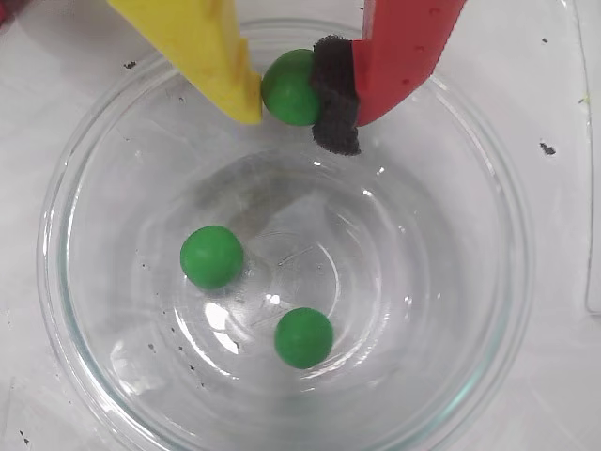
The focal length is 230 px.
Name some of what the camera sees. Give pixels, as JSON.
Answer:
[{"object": "green ball", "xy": [288, 85]}]

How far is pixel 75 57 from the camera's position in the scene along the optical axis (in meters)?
0.143

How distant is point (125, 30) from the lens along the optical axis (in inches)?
5.41
